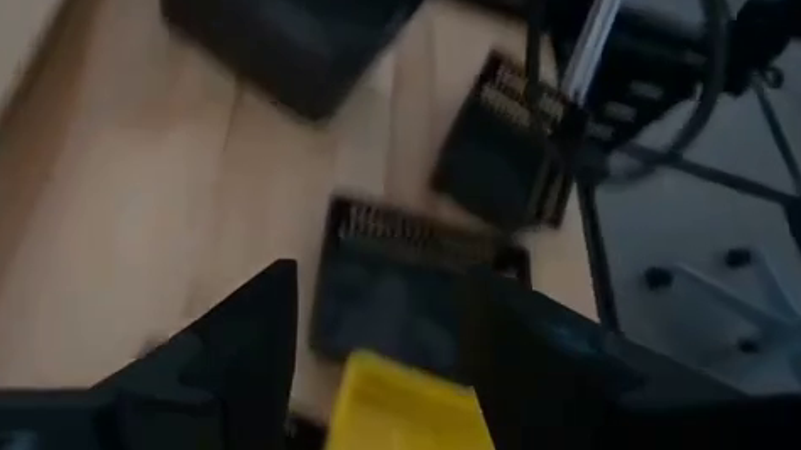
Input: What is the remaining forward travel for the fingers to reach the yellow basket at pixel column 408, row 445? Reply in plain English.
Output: Only counting the approach direction, the yellow basket at pixel column 408, row 445 is forward of the fingertip plane by 18.6 cm.
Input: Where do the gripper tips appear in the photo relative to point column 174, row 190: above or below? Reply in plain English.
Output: The gripper tips appear below point column 174, row 190 in the photo.
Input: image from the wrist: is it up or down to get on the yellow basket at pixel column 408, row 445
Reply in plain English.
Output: In image space, the end effector points at the yellow basket at pixel column 408, row 445 after moving down.
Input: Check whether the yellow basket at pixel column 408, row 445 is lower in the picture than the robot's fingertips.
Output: Yes.
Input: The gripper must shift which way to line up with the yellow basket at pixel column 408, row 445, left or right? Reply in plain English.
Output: In this image, the yellow basket at pixel column 408, row 445 sits on the gripper's right.
